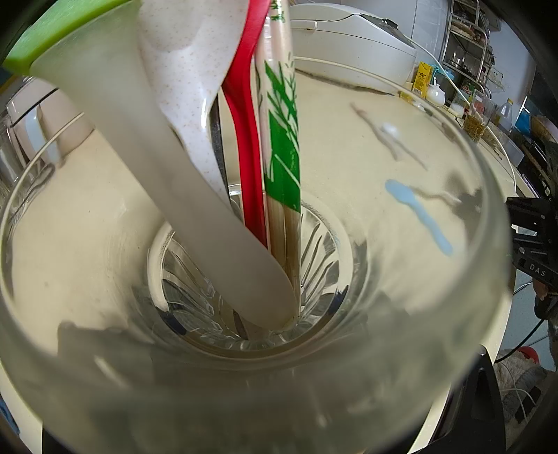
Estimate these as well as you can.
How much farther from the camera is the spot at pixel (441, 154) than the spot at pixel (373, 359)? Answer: It's 14.2 cm farther away.
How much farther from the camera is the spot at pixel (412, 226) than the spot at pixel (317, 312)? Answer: It's 3.9 cm farther away.
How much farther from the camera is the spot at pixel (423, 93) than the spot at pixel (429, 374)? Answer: It's 35.4 cm farther away.
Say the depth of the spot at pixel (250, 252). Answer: 6.2 cm.
